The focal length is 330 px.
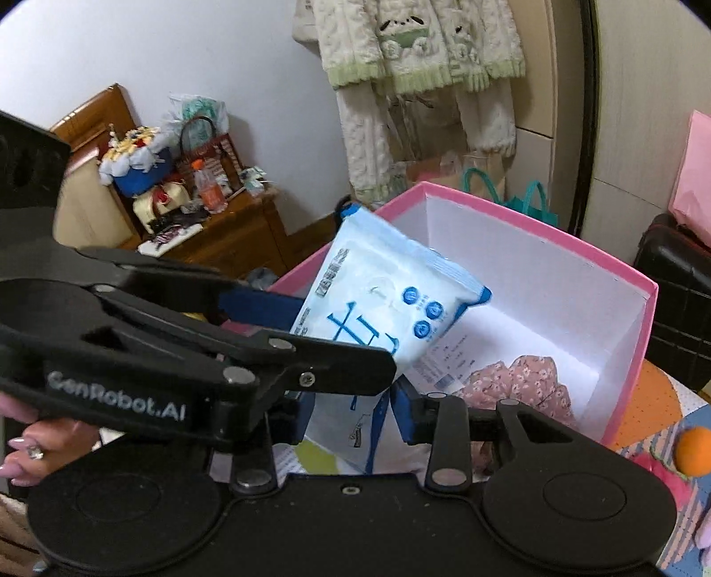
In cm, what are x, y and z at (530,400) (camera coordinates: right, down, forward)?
(12.0, 6.2, 19.0)

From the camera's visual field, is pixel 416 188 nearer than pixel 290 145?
Yes

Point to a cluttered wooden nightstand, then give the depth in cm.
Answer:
(231, 231), 91.4 cm

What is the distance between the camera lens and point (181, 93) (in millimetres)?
866

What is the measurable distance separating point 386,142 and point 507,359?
70.0 centimetres

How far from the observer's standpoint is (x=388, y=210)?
0.24 meters

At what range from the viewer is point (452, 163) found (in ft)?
3.05

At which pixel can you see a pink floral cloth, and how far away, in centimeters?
(520, 386), 19.7 centimeters

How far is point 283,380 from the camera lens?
0.275 ft

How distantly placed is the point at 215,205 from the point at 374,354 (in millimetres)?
931

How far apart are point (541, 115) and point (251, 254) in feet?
3.32

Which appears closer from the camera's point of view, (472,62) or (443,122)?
(472,62)

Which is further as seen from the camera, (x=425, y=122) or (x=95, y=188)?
(x=425, y=122)

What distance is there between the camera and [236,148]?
1109 millimetres

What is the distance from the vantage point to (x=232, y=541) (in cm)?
3.9

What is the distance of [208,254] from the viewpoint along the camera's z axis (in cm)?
90.6

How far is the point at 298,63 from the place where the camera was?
1.01m

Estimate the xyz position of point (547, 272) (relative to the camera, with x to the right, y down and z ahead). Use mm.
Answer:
(147, -26, 214)

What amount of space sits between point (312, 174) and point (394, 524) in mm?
1444

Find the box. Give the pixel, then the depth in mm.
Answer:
[533,222], 200 mm
